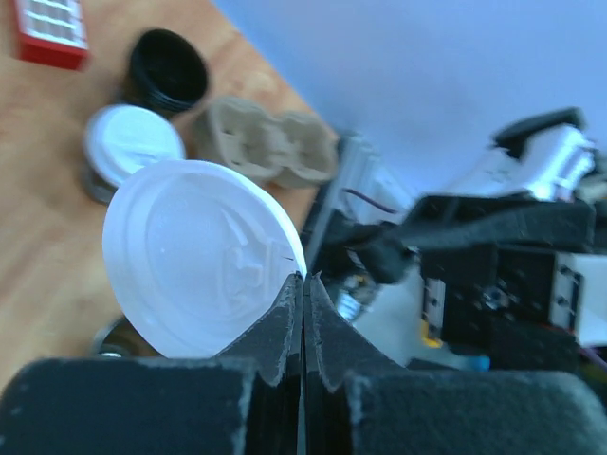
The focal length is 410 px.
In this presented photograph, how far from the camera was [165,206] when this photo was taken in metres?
0.17

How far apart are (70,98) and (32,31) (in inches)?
2.79

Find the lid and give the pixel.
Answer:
(192, 256)

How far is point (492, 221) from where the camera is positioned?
23.5 cm

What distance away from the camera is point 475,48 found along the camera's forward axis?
2.149 ft

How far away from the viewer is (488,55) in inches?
25.88

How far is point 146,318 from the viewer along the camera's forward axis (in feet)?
0.59

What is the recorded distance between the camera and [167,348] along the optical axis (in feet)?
0.58

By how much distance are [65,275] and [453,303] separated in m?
0.36

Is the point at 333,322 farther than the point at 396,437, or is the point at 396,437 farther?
the point at 333,322

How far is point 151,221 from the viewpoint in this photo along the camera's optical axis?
172mm

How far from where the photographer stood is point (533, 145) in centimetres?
52.2

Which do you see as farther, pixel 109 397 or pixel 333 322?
pixel 333 322

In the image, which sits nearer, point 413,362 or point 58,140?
point 58,140

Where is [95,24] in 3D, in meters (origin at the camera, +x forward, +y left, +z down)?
(0.510, 0.259, -0.253)

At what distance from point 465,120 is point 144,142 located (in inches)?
23.19

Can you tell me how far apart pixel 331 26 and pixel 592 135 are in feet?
1.61

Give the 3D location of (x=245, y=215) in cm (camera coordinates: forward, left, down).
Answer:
(16.7, 2.4, -0.5)
